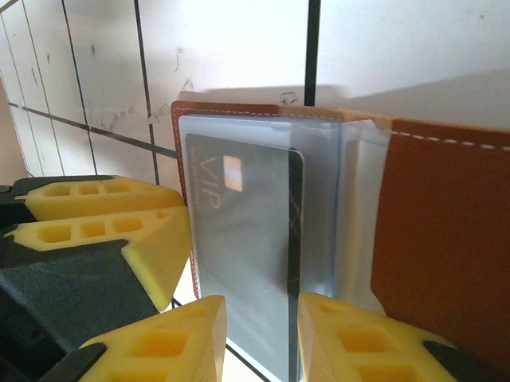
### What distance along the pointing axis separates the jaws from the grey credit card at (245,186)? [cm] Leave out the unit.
2.6

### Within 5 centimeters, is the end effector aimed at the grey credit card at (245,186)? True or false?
True.

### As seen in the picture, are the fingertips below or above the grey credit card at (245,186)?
Below.

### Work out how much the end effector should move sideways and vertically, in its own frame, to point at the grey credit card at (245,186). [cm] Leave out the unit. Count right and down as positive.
(-0.5, -2.9)

